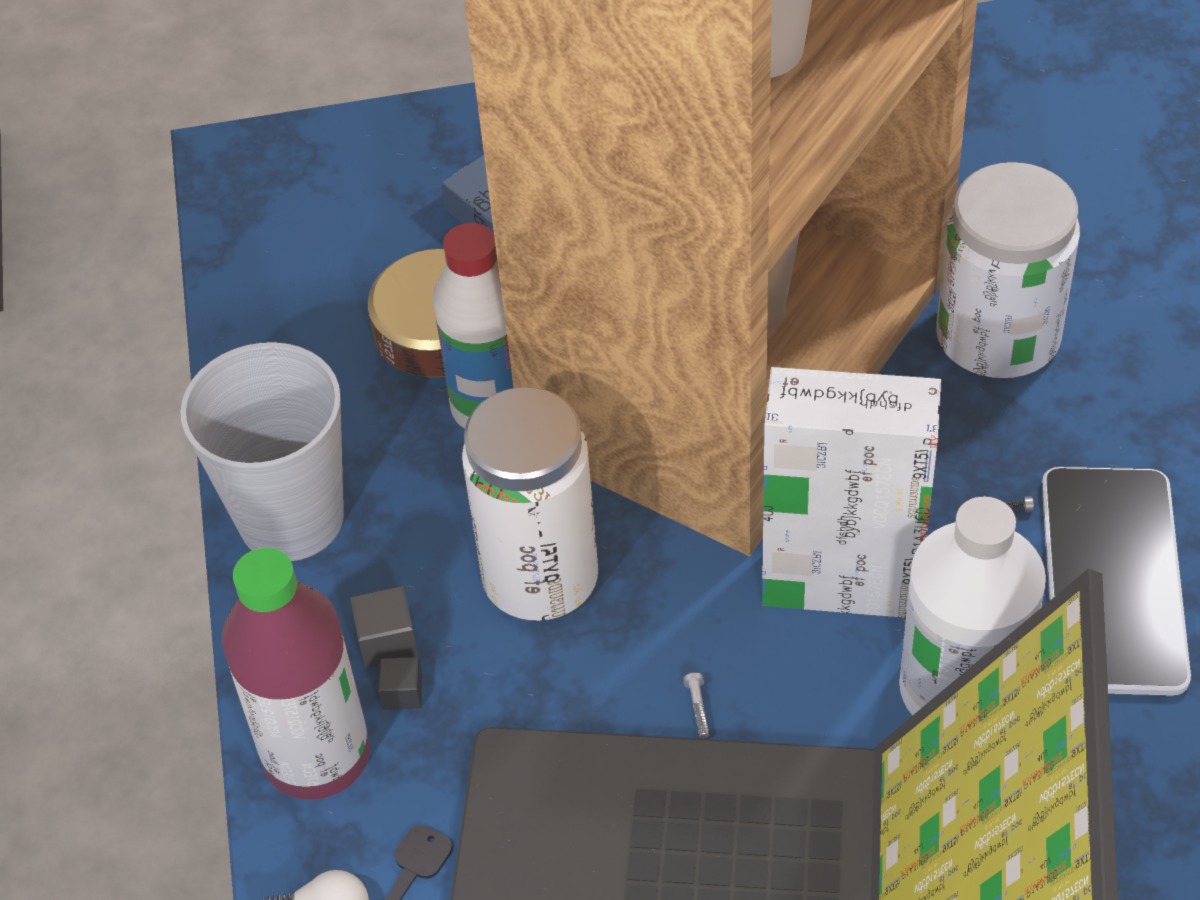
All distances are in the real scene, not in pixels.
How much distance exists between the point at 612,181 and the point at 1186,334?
18.03 inches

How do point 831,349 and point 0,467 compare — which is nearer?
point 831,349

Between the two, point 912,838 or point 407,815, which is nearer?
point 912,838

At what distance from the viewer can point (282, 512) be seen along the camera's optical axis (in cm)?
129.3

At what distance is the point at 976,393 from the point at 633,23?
1.450 ft

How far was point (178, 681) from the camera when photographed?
2265 mm

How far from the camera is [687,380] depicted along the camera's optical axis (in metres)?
1.233

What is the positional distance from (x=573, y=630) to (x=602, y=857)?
154mm

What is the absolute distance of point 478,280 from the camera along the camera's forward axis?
1300mm

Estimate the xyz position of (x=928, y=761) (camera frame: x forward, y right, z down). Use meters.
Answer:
(1.167, 0.170, 0.161)

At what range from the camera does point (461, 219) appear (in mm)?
1502

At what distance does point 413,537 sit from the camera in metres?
1.349

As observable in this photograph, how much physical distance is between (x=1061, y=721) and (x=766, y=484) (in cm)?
22.9

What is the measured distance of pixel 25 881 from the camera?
84.11 inches

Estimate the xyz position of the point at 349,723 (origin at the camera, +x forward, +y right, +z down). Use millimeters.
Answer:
(1212, -135, 147)

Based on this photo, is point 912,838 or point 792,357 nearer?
point 912,838

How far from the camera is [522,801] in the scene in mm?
1223
